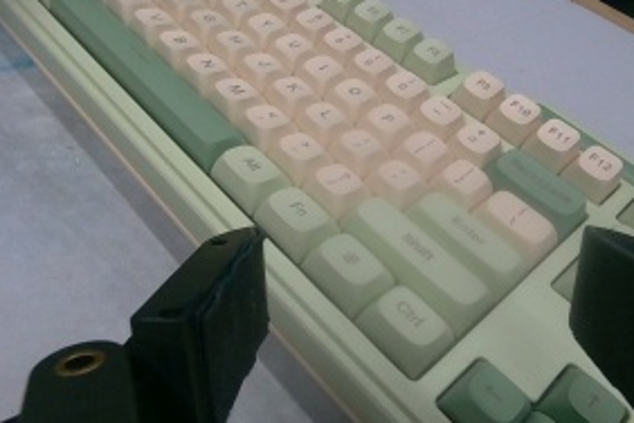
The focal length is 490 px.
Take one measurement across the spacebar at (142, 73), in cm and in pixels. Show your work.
Actual span ≈ 1.8 cm
Edge pixels: (126, 90), (160, 56)
Apparent span = √((160 − 126)² + (90 − 56)²) = 48 px
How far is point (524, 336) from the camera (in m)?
0.141
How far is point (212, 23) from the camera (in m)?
0.203
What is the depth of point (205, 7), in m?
0.213
